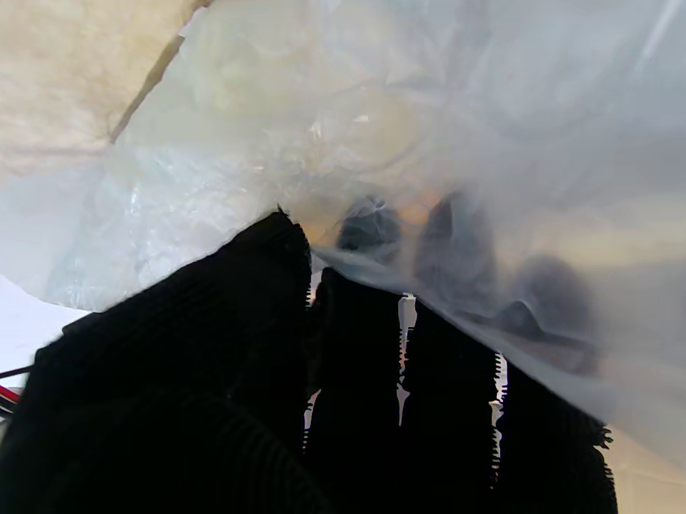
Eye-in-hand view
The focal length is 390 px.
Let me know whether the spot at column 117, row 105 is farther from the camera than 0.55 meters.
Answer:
Nope
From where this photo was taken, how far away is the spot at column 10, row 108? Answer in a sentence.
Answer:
The spot at column 10, row 108 lies at roughly 21.8 centimeters from the camera.
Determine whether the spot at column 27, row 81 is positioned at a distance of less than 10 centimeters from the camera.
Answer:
Nope
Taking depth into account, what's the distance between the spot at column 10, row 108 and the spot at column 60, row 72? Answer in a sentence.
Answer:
A string stretched from the spot at column 10, row 108 to the spot at column 60, row 72 would measure 5.2 centimeters.
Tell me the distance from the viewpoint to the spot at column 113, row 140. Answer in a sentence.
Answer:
Seen from the camera, the spot at column 113, row 140 lies at a depth of 27.3 centimeters.
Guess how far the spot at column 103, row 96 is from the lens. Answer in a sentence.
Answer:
The depth of the spot at column 103, row 96 is 22.1 centimeters.
